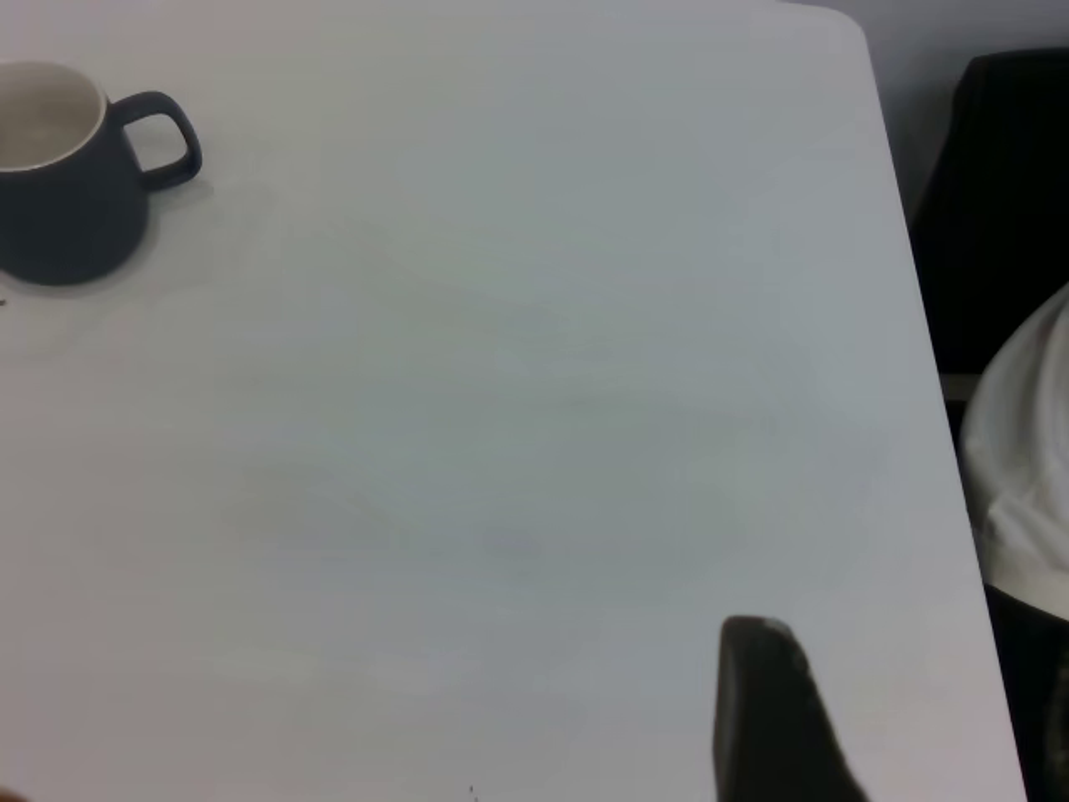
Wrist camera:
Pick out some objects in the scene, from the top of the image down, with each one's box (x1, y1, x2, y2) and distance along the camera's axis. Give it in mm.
1. dark gray mug: [0, 62, 202, 286]; 510 mm
2. white cloth: [962, 286, 1069, 620]; 736 mm

